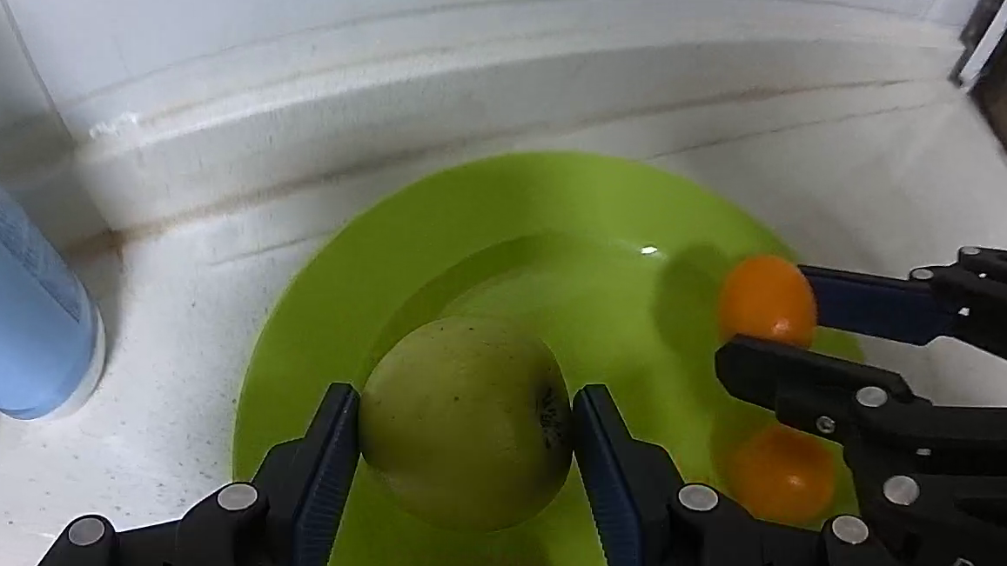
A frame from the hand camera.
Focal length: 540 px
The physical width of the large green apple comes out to 4.4 centimetres.
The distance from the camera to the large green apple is 9.6 centimetres.
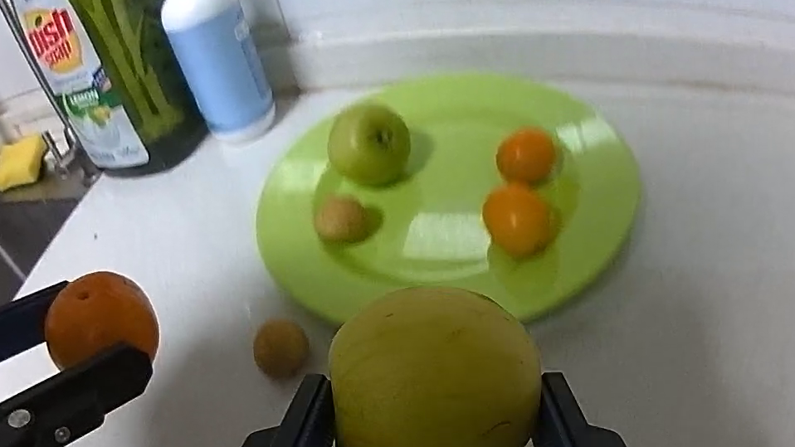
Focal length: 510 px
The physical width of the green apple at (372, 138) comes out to 4.9 centimetres.
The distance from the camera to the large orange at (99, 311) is 13.3 centimetres.
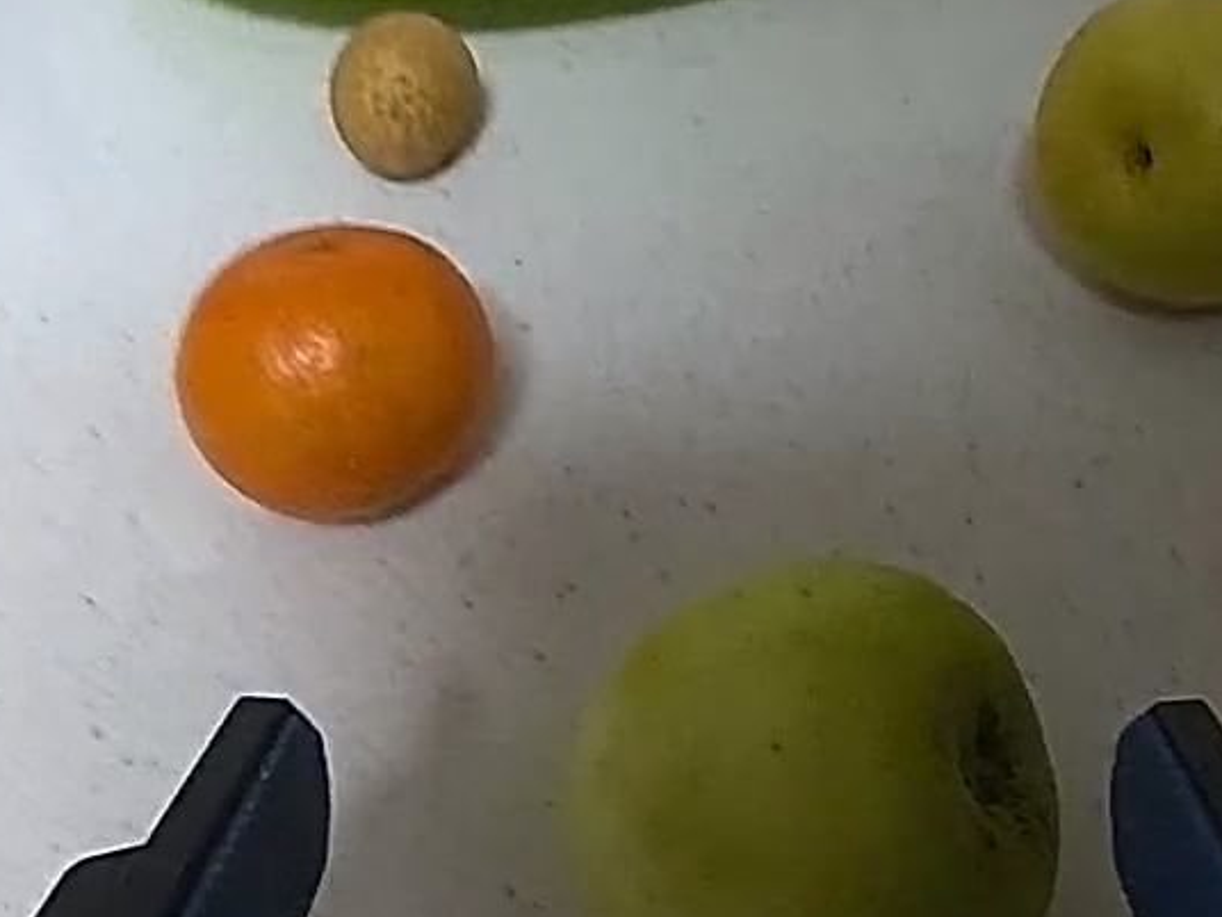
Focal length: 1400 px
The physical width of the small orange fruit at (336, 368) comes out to 4.1 centimetres.
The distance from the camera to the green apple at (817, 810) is 11.4 centimetres.
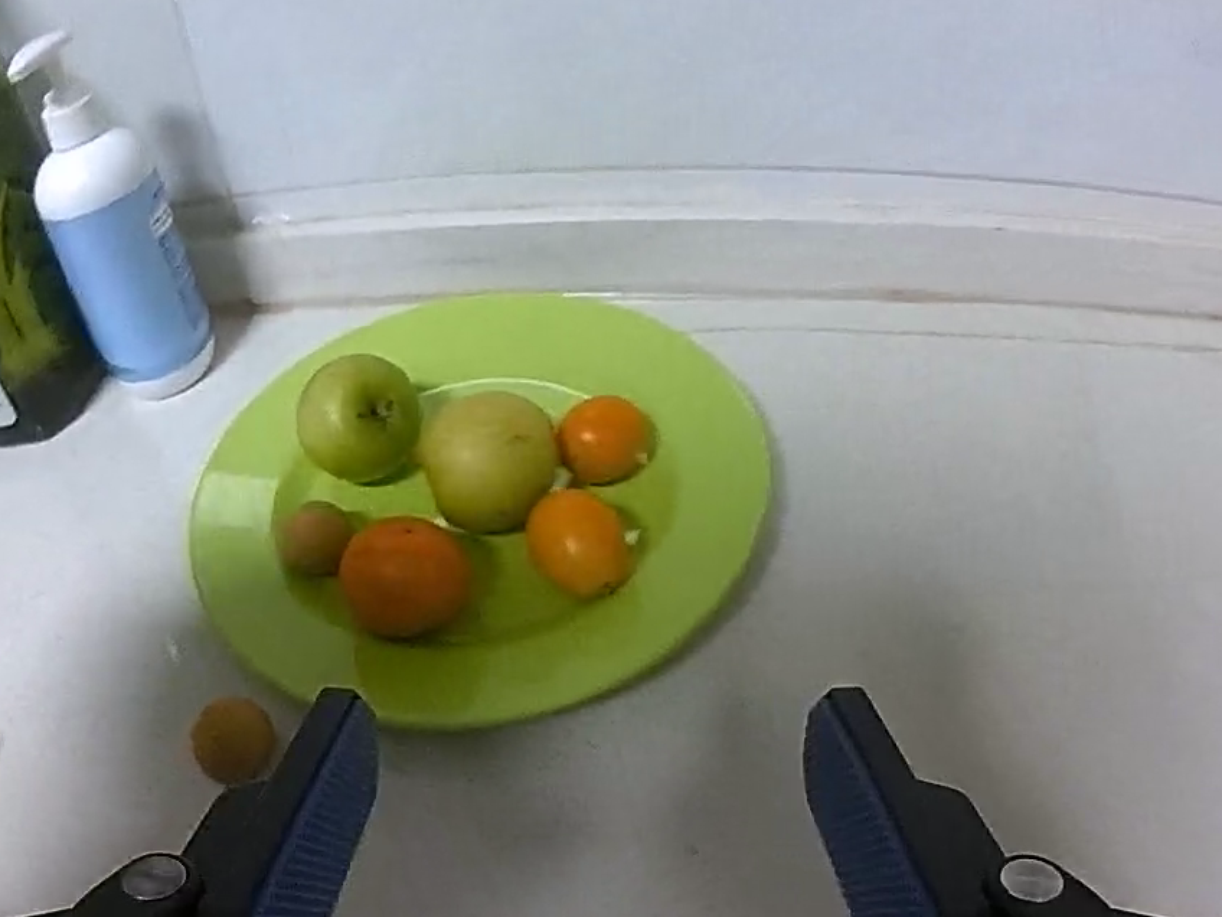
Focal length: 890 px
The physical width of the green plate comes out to 21.7 centimetres.
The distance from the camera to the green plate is 28.2 centimetres.
